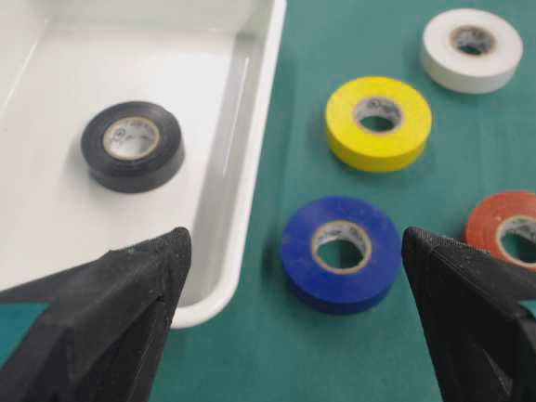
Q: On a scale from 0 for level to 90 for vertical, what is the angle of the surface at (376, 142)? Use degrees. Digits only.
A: 1
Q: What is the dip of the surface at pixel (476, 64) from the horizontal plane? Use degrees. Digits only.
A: 1
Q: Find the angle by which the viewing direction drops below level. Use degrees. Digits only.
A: 57
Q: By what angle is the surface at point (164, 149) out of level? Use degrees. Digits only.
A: 5
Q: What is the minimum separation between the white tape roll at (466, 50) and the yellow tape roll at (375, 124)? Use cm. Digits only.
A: 3.3
